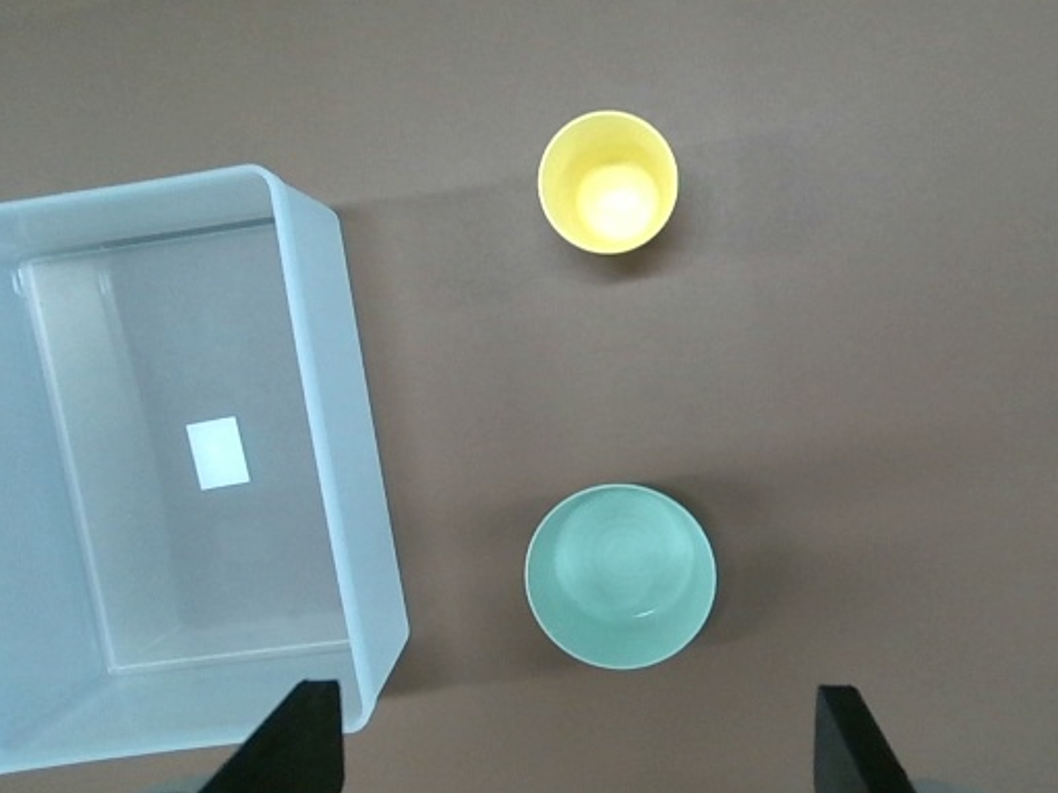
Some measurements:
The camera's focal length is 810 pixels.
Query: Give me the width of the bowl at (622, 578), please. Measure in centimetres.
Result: 12.3 centimetres
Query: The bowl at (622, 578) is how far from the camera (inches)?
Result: 21.4 inches
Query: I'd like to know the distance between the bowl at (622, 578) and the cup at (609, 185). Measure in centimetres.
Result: 26.0 centimetres
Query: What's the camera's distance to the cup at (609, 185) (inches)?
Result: 20.0 inches
